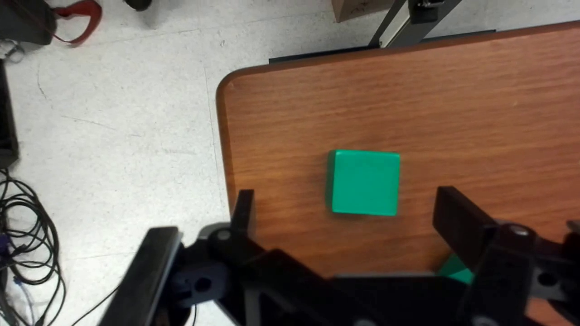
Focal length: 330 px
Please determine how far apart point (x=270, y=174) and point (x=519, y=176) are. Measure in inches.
It's about 5.4 inches.
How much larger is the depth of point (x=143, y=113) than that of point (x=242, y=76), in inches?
30.4 inches.
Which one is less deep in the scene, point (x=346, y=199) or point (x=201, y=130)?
The nearer one is point (x=346, y=199).
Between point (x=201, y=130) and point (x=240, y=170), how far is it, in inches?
Looks like 31.4 inches.
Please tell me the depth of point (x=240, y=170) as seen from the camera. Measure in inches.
Depth: 7.4 inches.
